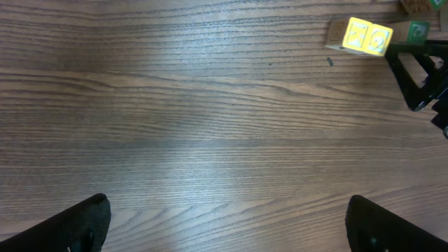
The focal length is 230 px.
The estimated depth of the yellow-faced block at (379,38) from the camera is 24.7 cm.
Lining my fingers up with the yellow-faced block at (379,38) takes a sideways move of 17.0 cm right.
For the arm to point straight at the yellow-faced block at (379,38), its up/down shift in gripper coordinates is 5.1 cm up.
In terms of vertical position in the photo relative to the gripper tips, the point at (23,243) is further down.
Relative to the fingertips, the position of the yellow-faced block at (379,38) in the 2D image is higher.
